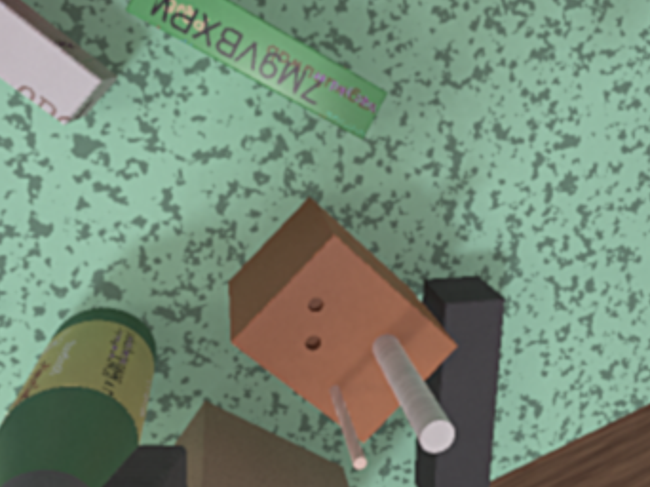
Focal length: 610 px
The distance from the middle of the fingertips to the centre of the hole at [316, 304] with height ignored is 0.01 m.
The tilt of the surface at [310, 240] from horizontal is 90°.
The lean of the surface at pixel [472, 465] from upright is 90°.
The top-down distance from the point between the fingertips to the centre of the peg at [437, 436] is 0.04 m.
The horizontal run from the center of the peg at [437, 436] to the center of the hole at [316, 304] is 0.03 m.
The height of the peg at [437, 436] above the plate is 0.06 m.
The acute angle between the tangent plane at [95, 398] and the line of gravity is 1°.
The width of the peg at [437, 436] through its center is 0.01 m.
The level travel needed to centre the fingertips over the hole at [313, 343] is 0.03 m.
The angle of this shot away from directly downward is 19°.
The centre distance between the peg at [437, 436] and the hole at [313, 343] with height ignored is 0.03 m.
